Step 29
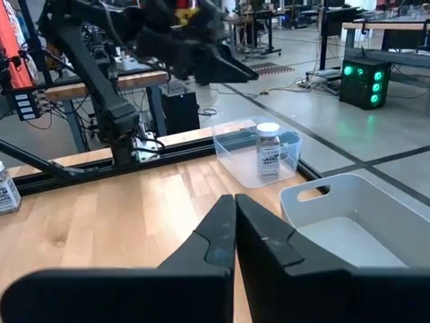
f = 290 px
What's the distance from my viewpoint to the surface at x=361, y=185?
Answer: Approximately 45.7 centimeters.
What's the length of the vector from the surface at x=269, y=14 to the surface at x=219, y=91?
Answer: I'd say 211.4 centimeters.
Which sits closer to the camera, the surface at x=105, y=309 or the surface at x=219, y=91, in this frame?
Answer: That would be the surface at x=105, y=309.
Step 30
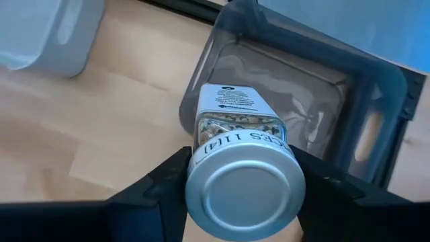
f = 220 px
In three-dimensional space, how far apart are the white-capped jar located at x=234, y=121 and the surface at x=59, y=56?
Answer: ~22.8 centimeters
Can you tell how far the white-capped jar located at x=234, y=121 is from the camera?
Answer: Its depth is about 9.7 centimeters.
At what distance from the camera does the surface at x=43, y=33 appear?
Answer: Roughly 20.1 centimeters.
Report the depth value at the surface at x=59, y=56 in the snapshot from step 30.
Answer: Looks like 22.9 centimeters.
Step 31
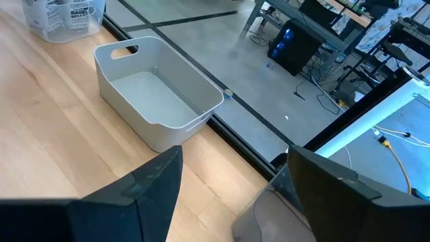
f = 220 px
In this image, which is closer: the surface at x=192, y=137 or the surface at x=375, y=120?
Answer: That would be the surface at x=192, y=137.
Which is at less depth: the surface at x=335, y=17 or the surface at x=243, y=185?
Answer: the surface at x=243, y=185
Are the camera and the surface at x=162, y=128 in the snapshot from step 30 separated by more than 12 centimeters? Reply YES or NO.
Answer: YES.
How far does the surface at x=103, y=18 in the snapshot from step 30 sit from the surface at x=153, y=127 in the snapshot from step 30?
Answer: ~15.6 centimeters
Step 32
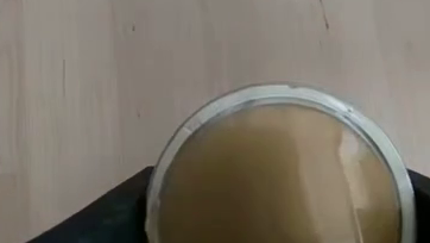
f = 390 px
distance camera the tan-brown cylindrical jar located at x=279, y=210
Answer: About 8.5 centimeters.
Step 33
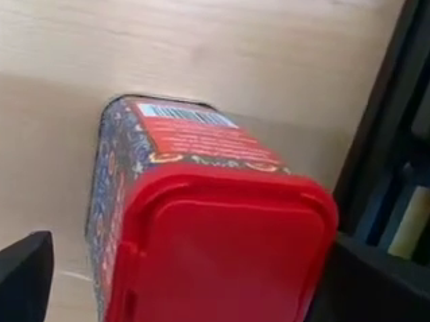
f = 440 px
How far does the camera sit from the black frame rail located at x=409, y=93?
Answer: Its depth is about 16.7 centimeters.
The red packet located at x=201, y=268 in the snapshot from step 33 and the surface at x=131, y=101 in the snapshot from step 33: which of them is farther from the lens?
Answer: The surface at x=131, y=101 in the snapshot from step 33 is further.
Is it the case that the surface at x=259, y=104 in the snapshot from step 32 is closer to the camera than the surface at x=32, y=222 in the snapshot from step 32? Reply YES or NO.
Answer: YES.
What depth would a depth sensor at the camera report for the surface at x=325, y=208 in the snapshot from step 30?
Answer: Roughly 7.0 centimeters.
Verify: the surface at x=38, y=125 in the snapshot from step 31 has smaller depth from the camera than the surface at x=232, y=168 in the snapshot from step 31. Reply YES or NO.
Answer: YES.
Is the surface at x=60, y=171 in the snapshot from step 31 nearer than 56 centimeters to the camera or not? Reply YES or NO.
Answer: YES.
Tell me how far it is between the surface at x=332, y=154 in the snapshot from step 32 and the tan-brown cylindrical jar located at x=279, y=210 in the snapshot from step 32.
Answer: Somewhere around 1.7 centimeters.
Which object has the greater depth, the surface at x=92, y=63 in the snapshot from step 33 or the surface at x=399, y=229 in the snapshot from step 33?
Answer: The surface at x=399, y=229 in the snapshot from step 33 is further away.
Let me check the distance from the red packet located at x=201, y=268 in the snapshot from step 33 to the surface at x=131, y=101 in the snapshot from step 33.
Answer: Estimated: 7.5 centimeters.
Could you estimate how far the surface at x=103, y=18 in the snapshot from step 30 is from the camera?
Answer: The surface at x=103, y=18 in the snapshot from step 30 sits about 28.4 centimeters away.
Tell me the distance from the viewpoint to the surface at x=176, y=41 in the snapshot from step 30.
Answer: Close to 28.9 centimeters.
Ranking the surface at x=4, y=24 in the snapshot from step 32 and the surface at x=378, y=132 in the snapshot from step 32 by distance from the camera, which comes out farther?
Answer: The surface at x=4, y=24 in the snapshot from step 32 is deeper.
